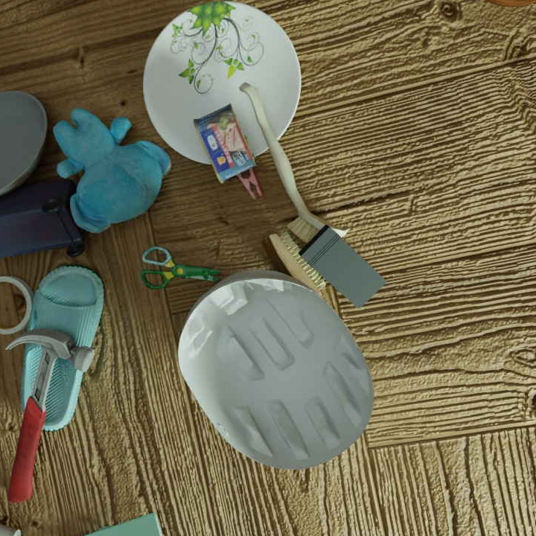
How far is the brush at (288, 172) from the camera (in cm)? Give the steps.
Edges: (241, 84), (340, 237)
Real size across the line of sight ≈ 25.9 cm
Size in pixels = √((340 - 241)² + (237 - 84)²) = 182 px
Focal length ≈ 680 px
Depth = focal length · real size / size in pixels = 680 · 25.9 / 182 = 96.8 cm
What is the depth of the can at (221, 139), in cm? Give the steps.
Edges: (211, 112), (239, 174)
Real size across the line of sight ≈ 9.7 cm
Size in pixels = √((239 - 211)² + (174 - 112)²) = 68 px
Depth = focal length · real size / size in pixels = 680 · 9.7 / 68 = 97.0 cm
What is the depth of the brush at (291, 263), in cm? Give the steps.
Edges: (272, 233), (319, 294)
Real size across the line of sight ≈ 11.1 cm
Size in pixels = √((319 - 272)² + (294 - 233)²) = 77 px
Depth = focal length · real size / size in pixels = 680 · 11.1 / 77 = 98.0 cm
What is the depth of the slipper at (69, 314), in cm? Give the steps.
Edges: (83, 266), (43, 430)
Real size across the line of sight ≈ 26.3 cm
Size in pixels = √((83 - 43)² + (430 - 266)²) = 169 px
Depth = focal length · real size / size in pixels = 680 · 26.3 / 169 = 105.8 cm
